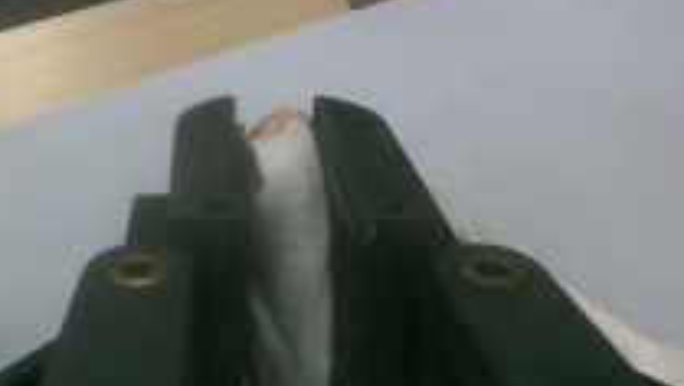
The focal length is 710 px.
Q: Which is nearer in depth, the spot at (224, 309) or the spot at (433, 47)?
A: spot at (224, 309)
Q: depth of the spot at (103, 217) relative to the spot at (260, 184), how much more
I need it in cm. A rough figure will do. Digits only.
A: 21
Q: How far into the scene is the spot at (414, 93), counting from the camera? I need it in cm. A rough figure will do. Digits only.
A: 42
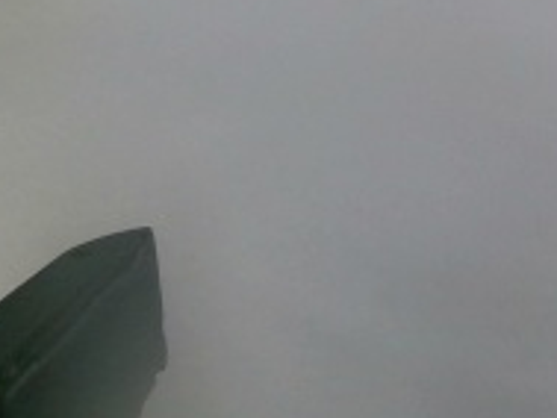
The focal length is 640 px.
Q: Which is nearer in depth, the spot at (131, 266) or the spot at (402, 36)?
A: spot at (131, 266)
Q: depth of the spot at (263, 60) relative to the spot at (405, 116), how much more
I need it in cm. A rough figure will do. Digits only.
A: 5
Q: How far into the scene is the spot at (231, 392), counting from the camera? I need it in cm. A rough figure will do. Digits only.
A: 17
